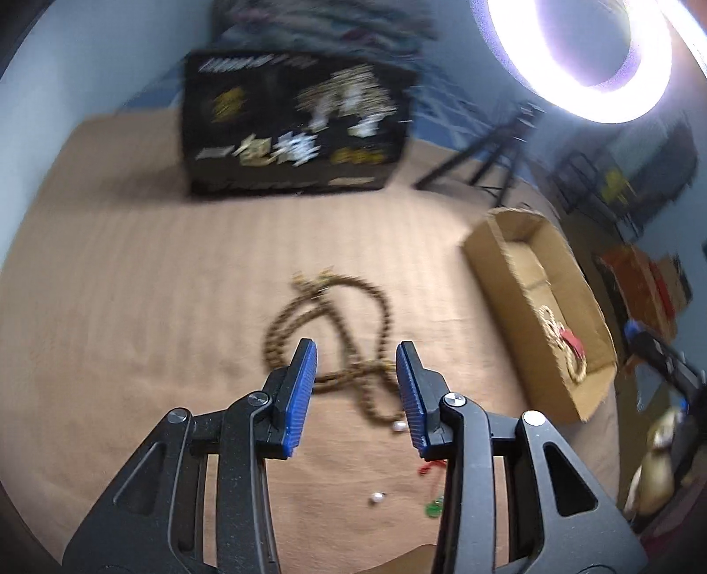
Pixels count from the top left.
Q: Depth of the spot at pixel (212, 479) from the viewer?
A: 5.5 inches
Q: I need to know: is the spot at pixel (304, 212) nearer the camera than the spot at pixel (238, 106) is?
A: No
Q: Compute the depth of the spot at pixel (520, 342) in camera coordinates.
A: 9.6 inches
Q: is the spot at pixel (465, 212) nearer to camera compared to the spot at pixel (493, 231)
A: No
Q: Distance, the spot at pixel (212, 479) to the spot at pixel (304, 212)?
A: 10.1 inches
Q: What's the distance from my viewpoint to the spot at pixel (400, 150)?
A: 10.8 inches
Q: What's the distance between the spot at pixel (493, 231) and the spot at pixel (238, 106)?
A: 10.9 inches
